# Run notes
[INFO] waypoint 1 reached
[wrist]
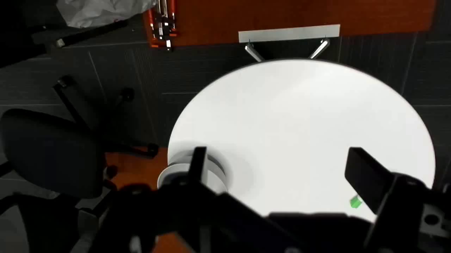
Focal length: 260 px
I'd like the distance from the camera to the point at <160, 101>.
Around 1.49m
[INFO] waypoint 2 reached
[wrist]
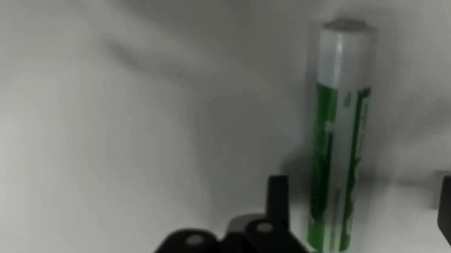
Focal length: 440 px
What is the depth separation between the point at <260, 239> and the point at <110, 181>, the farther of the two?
Around 0.05m
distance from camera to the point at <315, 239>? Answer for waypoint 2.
Around 0.16m
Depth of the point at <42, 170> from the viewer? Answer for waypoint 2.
Around 0.17m
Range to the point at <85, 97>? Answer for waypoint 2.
Around 0.16m
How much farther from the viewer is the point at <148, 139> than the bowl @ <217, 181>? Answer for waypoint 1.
Around 1.08m
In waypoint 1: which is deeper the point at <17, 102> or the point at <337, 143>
The point at <17, 102>
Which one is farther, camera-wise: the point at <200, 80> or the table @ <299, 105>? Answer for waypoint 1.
The point at <200, 80>
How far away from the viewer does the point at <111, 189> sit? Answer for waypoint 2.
Around 0.17m
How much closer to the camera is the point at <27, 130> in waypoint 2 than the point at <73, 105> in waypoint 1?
1.45m
